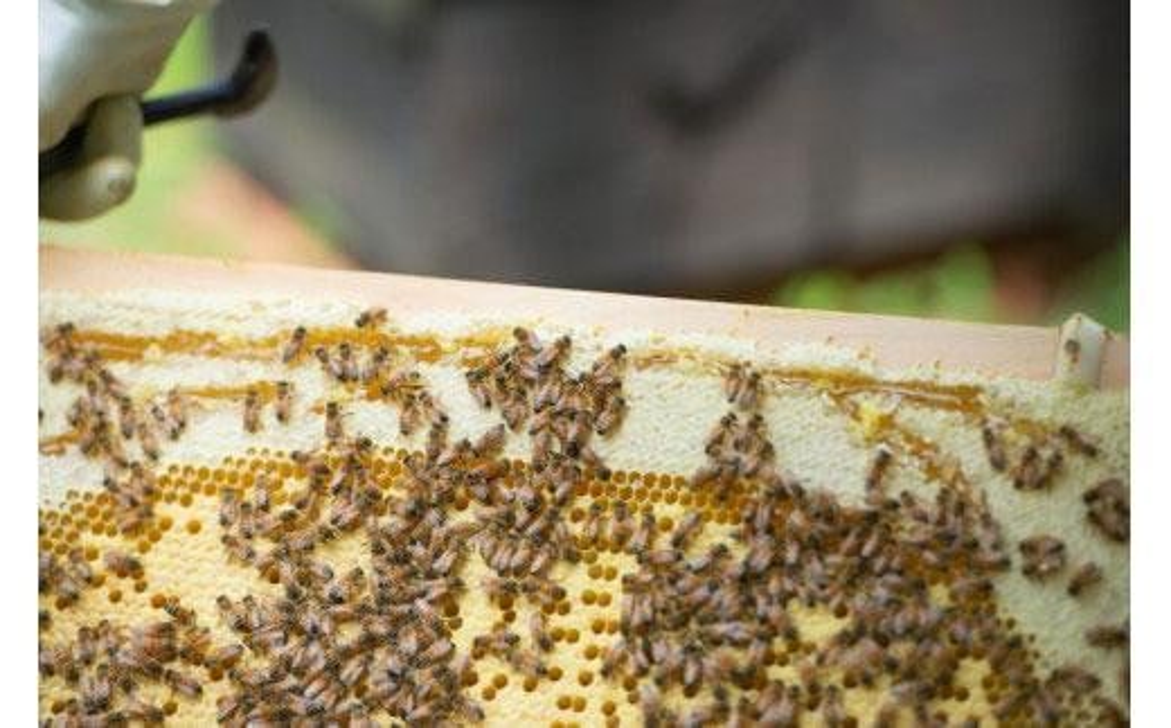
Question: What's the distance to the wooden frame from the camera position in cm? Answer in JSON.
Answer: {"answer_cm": 72.2}

